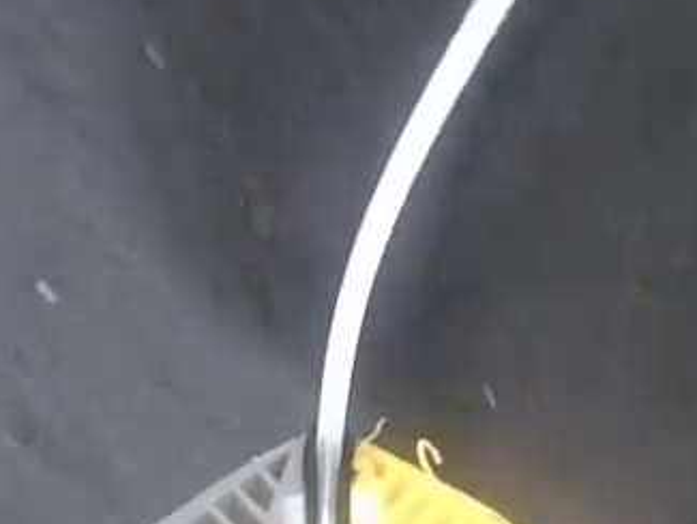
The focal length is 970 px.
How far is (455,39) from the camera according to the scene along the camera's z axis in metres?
0.11

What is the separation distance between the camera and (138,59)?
113 millimetres

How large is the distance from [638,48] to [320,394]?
0.06 metres

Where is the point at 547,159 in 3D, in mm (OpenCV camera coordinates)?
(24, -12, 119)

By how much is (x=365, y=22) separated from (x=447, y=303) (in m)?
0.04

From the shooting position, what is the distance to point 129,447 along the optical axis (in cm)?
13.8

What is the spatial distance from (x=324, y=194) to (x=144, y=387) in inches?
1.48

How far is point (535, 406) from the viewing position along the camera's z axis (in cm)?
13.5

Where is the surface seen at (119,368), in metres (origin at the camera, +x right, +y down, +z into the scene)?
(-0.030, 0.014, 0.132)

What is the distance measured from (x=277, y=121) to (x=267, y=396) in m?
0.04

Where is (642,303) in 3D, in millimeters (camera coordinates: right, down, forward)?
(39, 6, 128)

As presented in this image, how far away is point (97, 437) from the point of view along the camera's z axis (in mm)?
137

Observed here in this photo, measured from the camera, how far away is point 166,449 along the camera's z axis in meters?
0.14

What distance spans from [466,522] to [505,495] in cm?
3.3

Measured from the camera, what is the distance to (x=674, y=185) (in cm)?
12.0

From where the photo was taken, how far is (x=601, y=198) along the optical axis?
0.12m

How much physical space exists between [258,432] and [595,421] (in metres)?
0.05

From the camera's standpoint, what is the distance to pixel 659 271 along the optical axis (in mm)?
126
